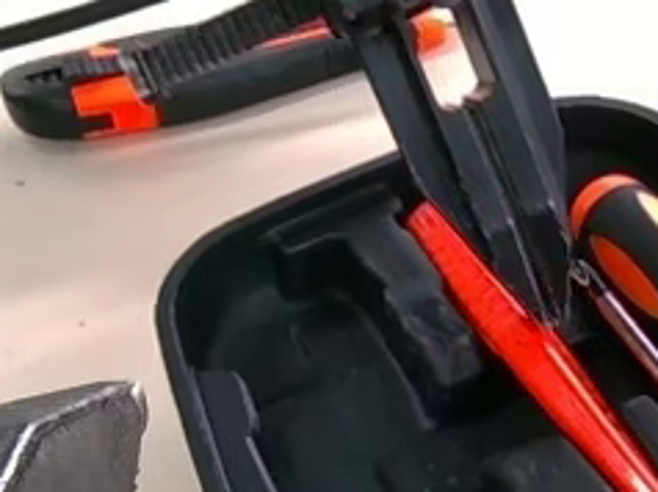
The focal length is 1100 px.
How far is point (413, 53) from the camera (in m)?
0.21
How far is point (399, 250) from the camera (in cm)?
24.4
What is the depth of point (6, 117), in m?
0.33
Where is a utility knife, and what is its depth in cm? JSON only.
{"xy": [189, 67], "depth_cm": 30.5}
